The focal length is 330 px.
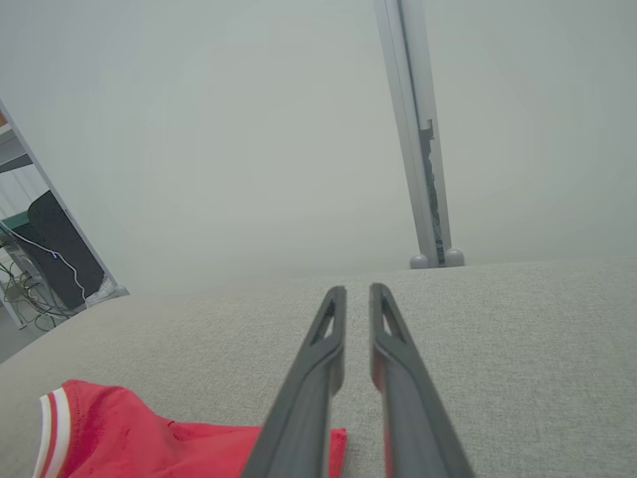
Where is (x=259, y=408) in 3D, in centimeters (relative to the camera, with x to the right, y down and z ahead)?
(-4.8, 13.6, 25.6)

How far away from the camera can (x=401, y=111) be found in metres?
0.60

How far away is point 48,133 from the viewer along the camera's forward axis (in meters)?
0.94

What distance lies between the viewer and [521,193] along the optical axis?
574 millimetres

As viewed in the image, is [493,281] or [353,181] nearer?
[493,281]

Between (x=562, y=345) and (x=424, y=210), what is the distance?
1.505ft

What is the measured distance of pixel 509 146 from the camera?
0.55 meters

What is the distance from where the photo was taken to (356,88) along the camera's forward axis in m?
0.61

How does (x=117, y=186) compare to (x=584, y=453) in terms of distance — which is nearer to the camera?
(x=584, y=453)

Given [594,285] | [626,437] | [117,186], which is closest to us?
[626,437]

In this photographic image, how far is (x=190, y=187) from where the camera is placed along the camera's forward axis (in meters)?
0.85

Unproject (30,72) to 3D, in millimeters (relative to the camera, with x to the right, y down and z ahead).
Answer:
(-696, -402, 864)

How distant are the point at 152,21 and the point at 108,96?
0.22m

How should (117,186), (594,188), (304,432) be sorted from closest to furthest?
(304,432), (594,188), (117,186)

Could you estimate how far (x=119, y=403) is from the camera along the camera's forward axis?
9.28 inches

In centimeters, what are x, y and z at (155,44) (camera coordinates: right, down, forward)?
(-32.6, -39.0, 71.5)

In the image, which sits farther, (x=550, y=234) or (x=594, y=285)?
(x=550, y=234)

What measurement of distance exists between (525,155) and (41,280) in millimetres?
1939

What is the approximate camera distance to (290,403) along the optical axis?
6.2cm

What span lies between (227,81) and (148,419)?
0.65m

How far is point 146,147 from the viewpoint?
83.9 cm

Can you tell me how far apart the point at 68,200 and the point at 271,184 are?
2.231ft

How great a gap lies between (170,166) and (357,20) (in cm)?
53.9
